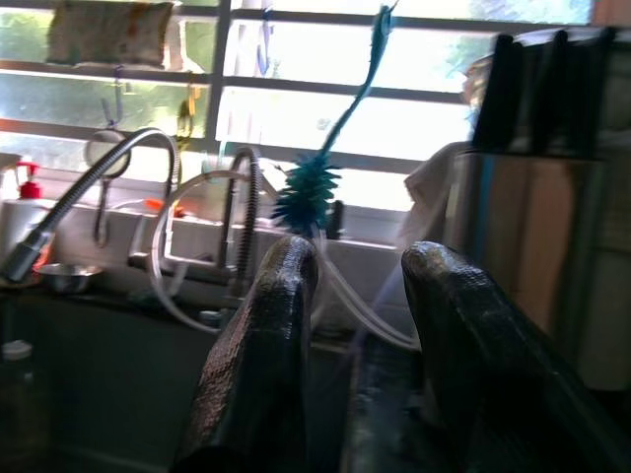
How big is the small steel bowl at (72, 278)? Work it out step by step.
True size ~ 7.5 cm
Edge pixels: (40, 277), (91, 280)
Size in the image = sqrt((91 - 40)**2 + (280 - 277)**2) = 51 px
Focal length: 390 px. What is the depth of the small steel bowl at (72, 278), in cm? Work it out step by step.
Depth = focal length * true size / size in the image = 390 * 7.5 / 51 = 57.4 cm
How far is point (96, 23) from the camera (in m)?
0.635
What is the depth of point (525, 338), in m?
0.061
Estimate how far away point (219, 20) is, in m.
0.610
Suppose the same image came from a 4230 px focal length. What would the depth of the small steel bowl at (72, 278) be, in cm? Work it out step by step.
Depth = focal length * true size / size in the image = 4230 * 7.5 / 51 = 622.1 cm
